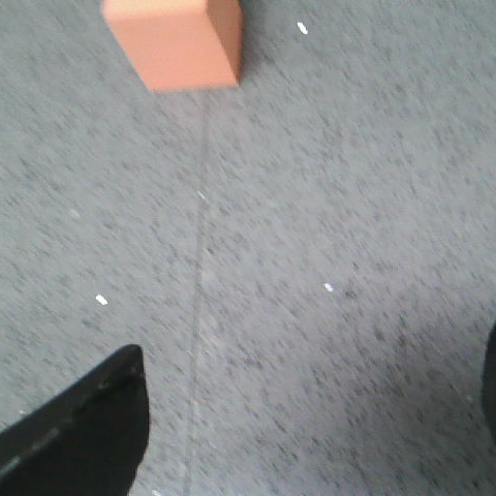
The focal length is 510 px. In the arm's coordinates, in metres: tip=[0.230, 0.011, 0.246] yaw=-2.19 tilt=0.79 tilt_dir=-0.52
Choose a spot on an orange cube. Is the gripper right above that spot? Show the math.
Orange cube: at (181, 43)
Where the gripper would land: (350, 424)
Gap right in the picture ≈ -0.086 m
Gap up in the picture ≈ 0.208 m
Picture right, in the arm's axes = (cos(yaw), sin(yaw)) = (cos(-2.19), sin(-2.19)) = (-0.580, -0.814)
Picture up, in the arm's axes = (-sin(yaw), cos(yaw)) = (0.814, -0.580)
Move = gap right × picture right + gap up × picture up = -0.086 × (-0.580, -0.814) + 0.208 × (0.814, -0.580) = (0.219, -0.051) m
Goal = tip + move = (0.230, 0.011) + (0.219, -0.051) = (0.449, -0.040) m
Length of the move = √(0.219² + (-0.051)²) = 0.225 m
Lined up (within 0.02 m)? 0.225 ≥ 0.02, so no
